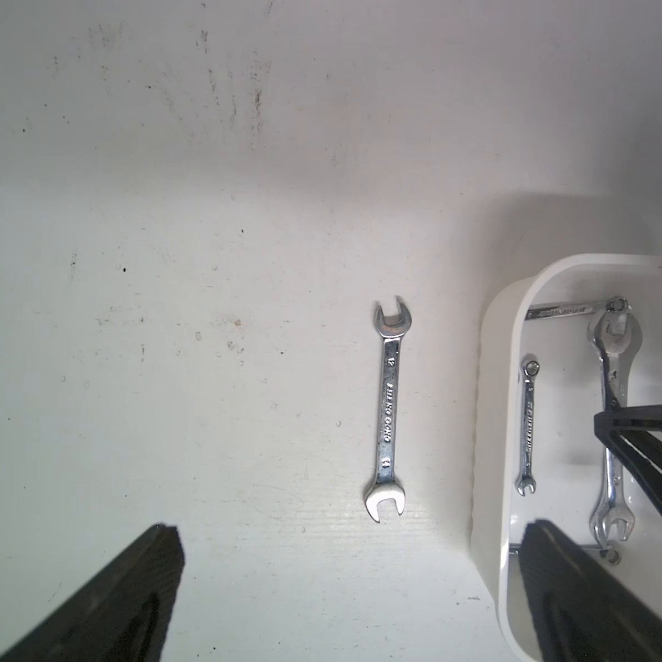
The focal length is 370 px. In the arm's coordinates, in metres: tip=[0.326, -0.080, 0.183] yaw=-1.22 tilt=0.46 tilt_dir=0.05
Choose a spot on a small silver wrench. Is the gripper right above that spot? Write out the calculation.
Small silver wrench: pixel (524, 484)
Where the gripper would land: (321, 395)
Gap right in the image ≈ 0.157 m
Gap up in the image ≈ -0.070 m
Image right, in the arm's axes = (cos(yaw), sin(yaw)) = (cos(-1.22), sin(-1.22)) = (0.344, -0.939)
Image up, in the arm's axes = (-sin(yaw), cos(yaw)) = (0.939, 0.344)
Move = gap right × image right + gap up × image up = 0.157 × (0.344, -0.939) + (-0.070) × (0.939, 0.344) = (-0.012, -0.172) m
New position = tip + move = (0.326, -0.080) + (-0.012, -0.172) = (0.314, -0.252) m
Length of the move = √((-0.012)² + (-0.172)²) = 0.172 m
Lined up (within 0.02 m)? 0.172 ≥ 0.02, so no
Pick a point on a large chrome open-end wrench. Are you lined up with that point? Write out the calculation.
Large chrome open-end wrench: pixel (384, 489)
Where the gripper would land: (321, 395)
Gap right in the image ≈ 0.046 m
Gap up in the image ≈ -0.066 m
Image right, in the arm's axes = (cos(yaw), sin(yaw)) = (cos(-1.22), sin(-1.22)) = (0.344, -0.939)
Image up, in the arm's axes = (-sin(yaw), cos(yaw)) = (0.939, 0.344)
Move = gap right × image right + gap up × image up = 0.046 × (0.344, -0.939) + (-0.066) × (0.939, 0.344) = (-0.046, -0.066) m
New position = tip + move = (0.326, -0.080) + (-0.046, -0.066) = (0.280, -0.146) m
Length of the move = √((-0.046)² + (-0.066)²) = 0.080 m
Lined up (within 0.02 m)? 0.080 ≥ 0.02, so no
